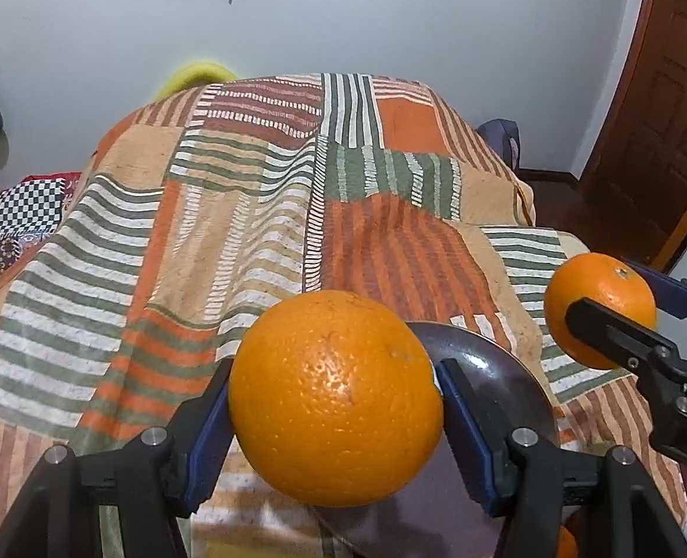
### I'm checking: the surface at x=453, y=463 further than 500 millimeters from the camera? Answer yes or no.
no

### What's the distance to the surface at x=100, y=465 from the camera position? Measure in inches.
around 2.4 inches

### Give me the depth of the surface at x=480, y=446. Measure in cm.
around 7.3 centimeters

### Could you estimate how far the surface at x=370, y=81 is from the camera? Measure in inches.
around 25.8 inches

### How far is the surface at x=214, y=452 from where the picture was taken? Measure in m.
around 0.078 meters

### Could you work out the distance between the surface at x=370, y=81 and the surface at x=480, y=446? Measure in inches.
around 28.7 inches

